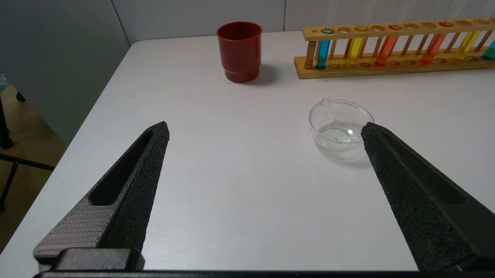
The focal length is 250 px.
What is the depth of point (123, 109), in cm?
45.0
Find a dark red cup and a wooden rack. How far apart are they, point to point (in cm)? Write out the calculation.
Dark red cup: pixel (239, 34), depth ~ 48.8 cm
Wooden rack: pixel (404, 63), depth ~ 48.9 cm
Difference across the image ~ 33.0 cm
Depth difference = 48.9 - 48.8 = 0.1 cm
Distance = sqrt(difference across the image**2 + depth difference**2) = sqrt(33.0**2 + 0.1**2) = 33.0 cm
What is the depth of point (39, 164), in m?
1.17
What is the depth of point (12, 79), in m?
0.76
